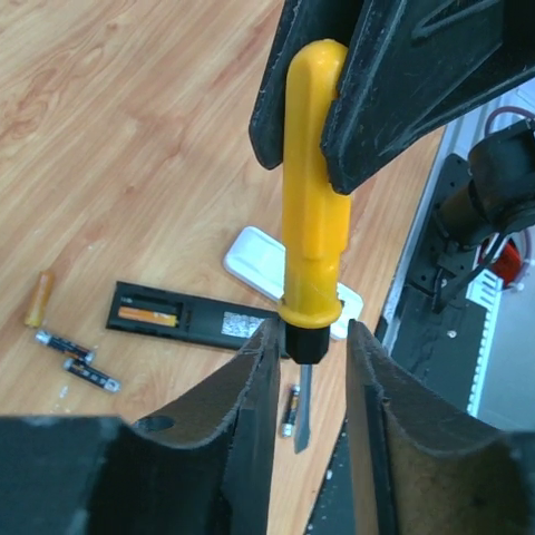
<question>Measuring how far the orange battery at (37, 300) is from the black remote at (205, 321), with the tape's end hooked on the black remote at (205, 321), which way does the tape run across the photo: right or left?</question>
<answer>left</answer>
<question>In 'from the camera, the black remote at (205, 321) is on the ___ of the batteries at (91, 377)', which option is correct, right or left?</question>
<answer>right</answer>
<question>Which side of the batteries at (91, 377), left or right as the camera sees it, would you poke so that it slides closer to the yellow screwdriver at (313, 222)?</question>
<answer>left</answer>
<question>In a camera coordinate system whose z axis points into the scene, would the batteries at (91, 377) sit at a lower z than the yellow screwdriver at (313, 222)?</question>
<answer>no</answer>
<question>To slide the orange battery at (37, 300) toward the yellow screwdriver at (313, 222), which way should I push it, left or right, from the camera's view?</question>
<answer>right</answer>
